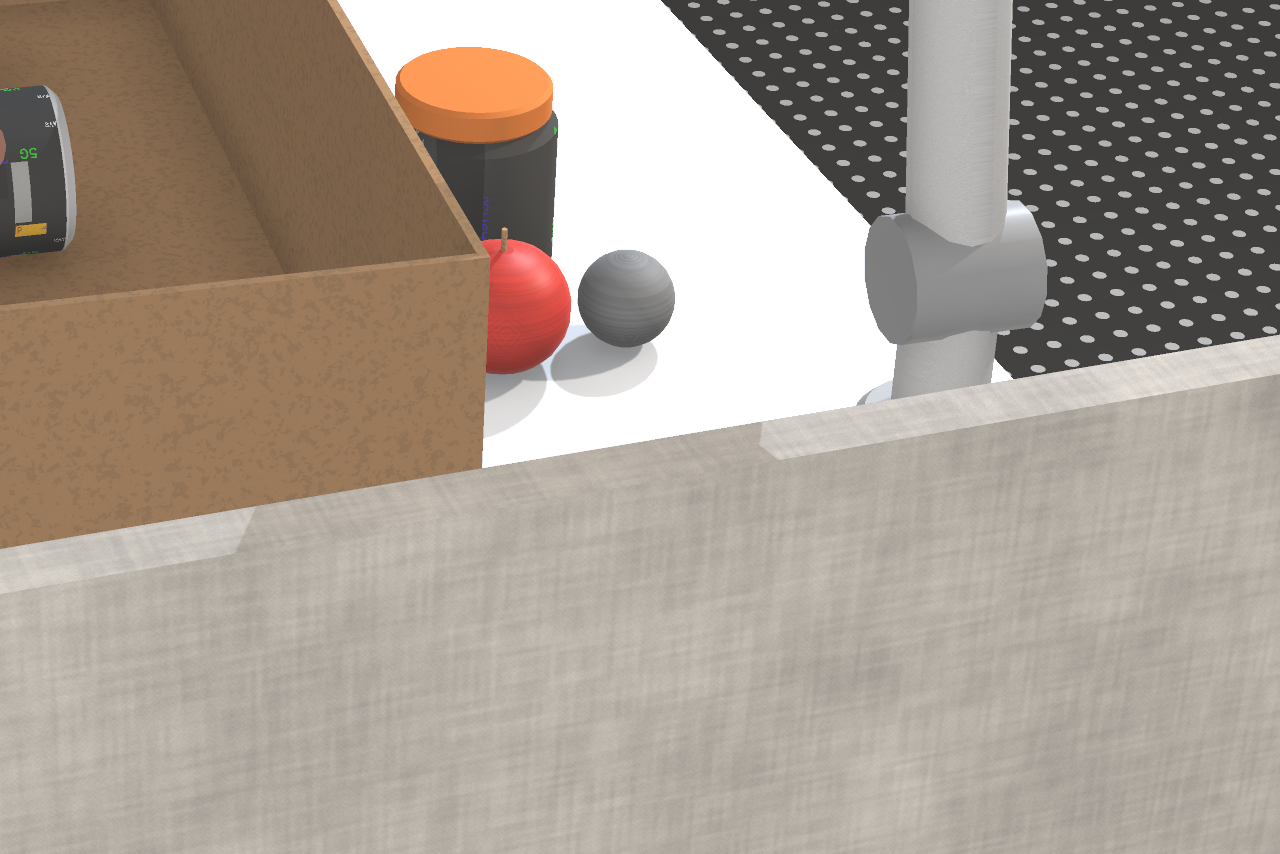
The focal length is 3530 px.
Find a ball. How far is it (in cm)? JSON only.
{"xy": [626, 298], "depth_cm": 152.2}
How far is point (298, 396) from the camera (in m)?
1.266
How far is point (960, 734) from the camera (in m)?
1.050
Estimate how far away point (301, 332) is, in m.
1.253
